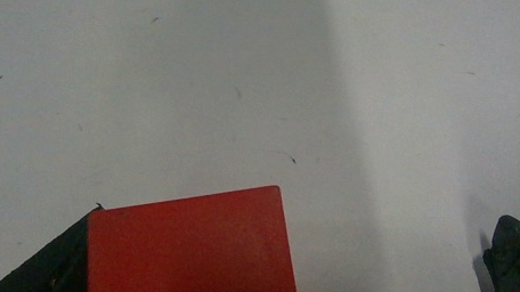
* **side offset the magnetic block located at <189, 290>:** Left 0.8 inches.
* **measured depth of the magnetic block located at <189, 290>:** 2.9 inches.
